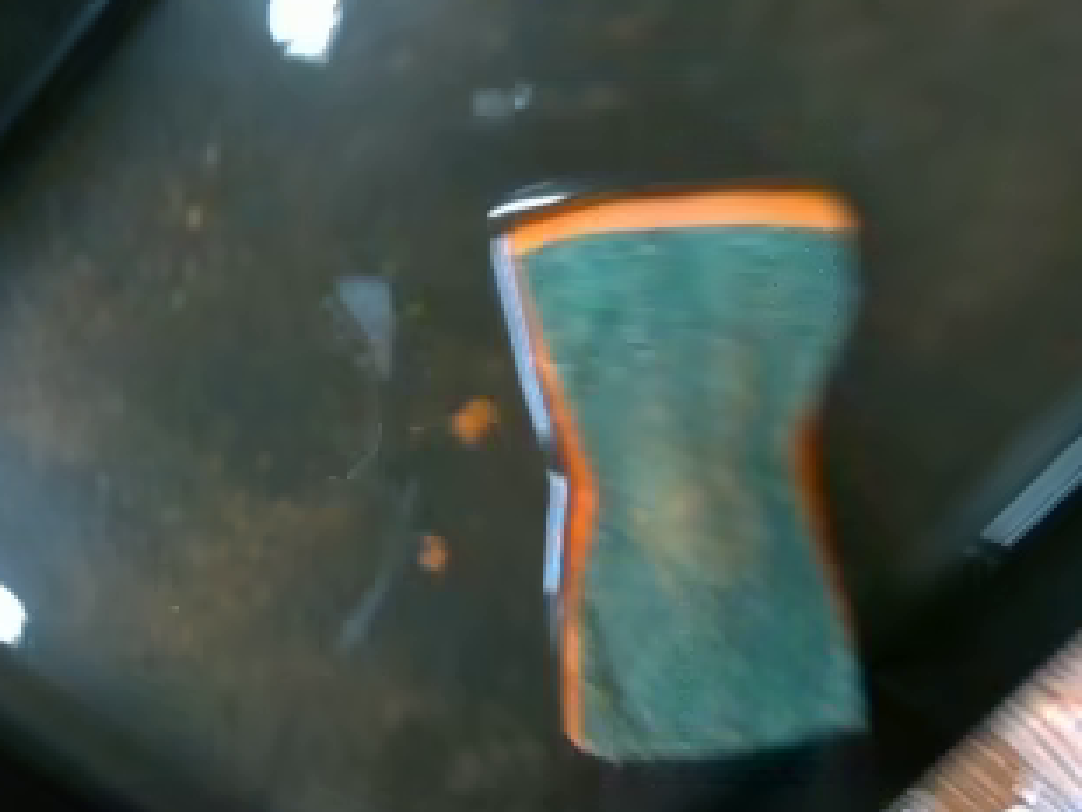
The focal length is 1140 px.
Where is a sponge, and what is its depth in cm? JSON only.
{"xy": [674, 292], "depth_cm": 17.3}
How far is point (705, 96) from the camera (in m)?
0.192
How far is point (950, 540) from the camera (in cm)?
21.9
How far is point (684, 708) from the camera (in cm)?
19.5
